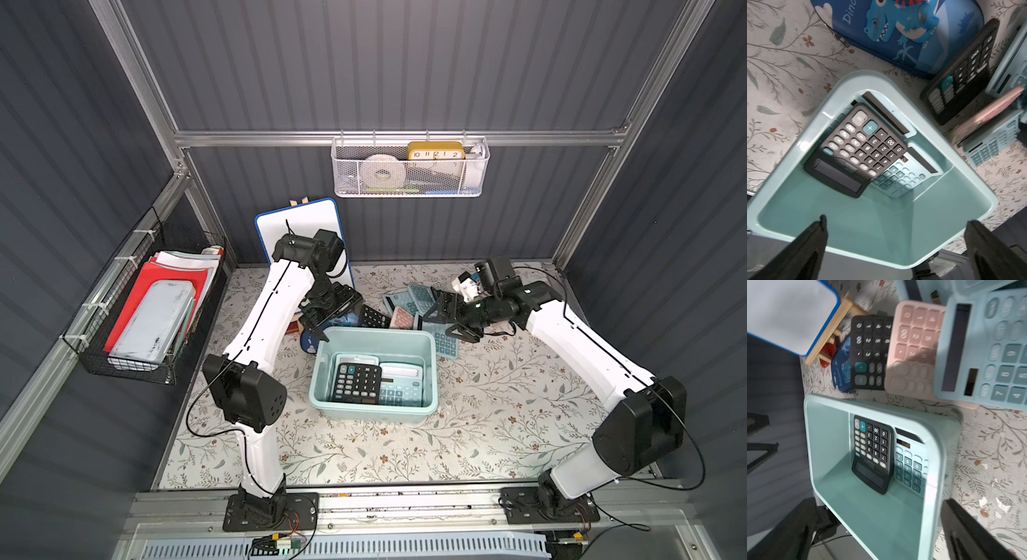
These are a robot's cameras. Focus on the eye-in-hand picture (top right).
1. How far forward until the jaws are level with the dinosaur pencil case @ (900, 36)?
Roughly 17.8 cm.
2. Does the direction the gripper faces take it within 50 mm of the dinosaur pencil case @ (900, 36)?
No.
